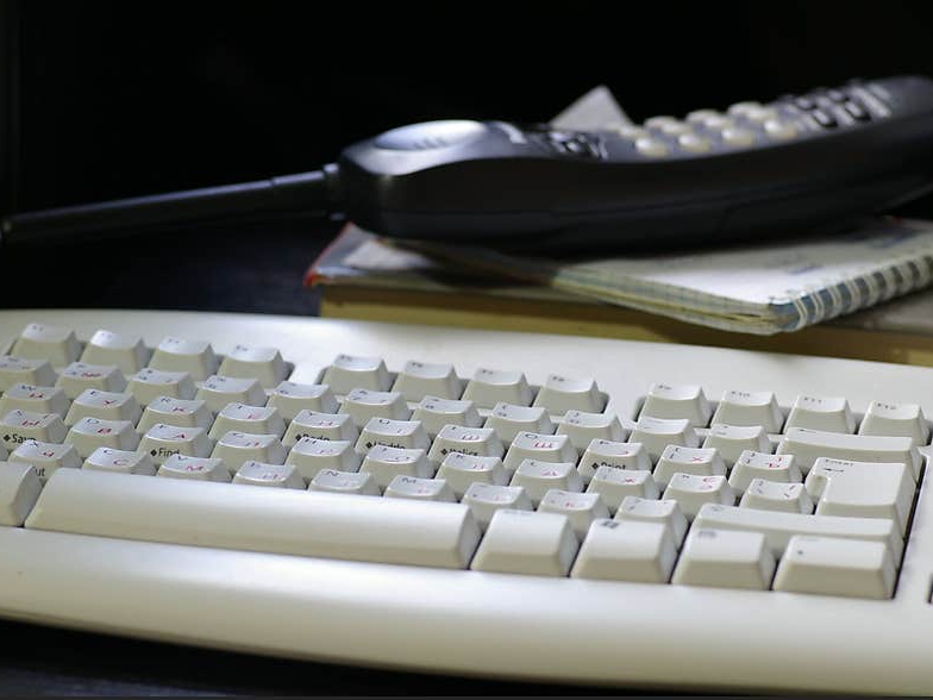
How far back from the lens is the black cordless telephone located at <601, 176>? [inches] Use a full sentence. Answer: The distance from the camera to the black cordless telephone located at <601, 176> is 26 in.
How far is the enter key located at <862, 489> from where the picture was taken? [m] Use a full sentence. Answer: The camera is separated from the enter key located at <862, 489> by 0.54 m.
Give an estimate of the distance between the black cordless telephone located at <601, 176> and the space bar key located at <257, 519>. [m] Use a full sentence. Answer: The direct distance between the black cordless telephone located at <601, 176> and the space bar key located at <257, 519> works out to 0.19 m.
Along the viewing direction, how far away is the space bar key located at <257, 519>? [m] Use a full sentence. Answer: In this image, the depth of the space bar key located at <257, 519> is roughly 0.54 m.
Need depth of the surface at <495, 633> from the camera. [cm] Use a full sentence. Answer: From where the picture was taken, the surface at <495, 633> is about 51 cm away.
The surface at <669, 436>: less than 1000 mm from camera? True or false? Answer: true
